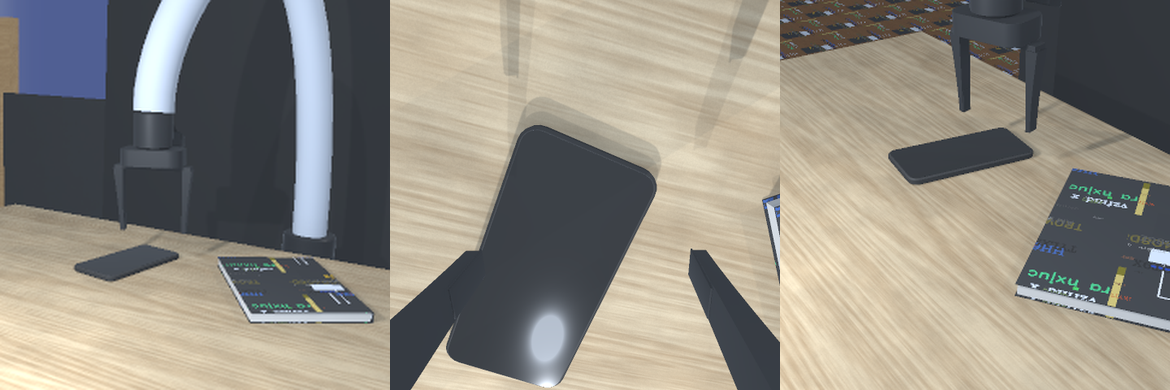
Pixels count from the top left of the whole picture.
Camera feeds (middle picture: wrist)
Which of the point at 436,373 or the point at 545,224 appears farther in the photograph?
the point at 436,373

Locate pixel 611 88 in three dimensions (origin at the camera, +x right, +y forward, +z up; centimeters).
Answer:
(1.3, 15.1, 5.2)

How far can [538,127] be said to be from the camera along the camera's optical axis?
0.151 m

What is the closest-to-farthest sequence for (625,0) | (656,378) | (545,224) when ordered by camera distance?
(625,0) → (545,224) → (656,378)

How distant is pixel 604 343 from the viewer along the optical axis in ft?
0.651

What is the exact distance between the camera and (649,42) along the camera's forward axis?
5.65 inches

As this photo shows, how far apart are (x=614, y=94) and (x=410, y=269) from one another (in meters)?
0.152

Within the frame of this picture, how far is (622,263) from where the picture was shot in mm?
180

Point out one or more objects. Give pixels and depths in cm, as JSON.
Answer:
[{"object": "phone", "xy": [549, 255], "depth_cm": 17.1}]

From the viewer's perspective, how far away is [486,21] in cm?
14.5

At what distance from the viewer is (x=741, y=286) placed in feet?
0.596

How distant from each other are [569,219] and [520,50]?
0.086 m

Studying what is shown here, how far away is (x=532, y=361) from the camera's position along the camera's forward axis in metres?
0.194

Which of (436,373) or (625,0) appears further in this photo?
(436,373)

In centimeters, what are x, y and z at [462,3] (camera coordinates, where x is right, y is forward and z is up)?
(-5.5, 14.3, 8.6)

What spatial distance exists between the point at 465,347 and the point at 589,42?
0.186m

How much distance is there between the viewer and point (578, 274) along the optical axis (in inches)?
6.84

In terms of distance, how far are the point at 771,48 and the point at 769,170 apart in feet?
0.198
